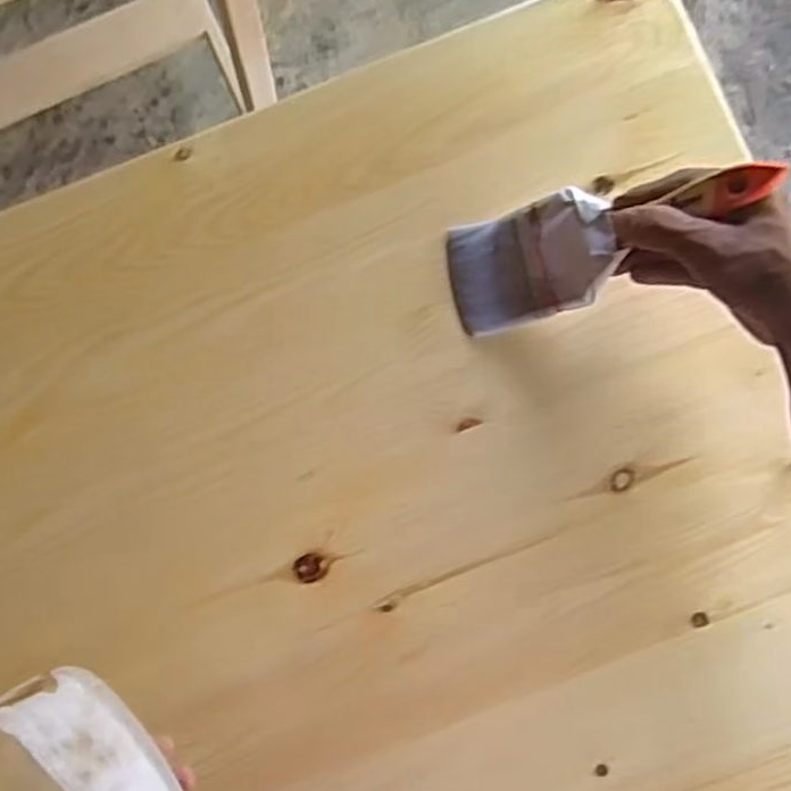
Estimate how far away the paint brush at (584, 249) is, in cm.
52.7
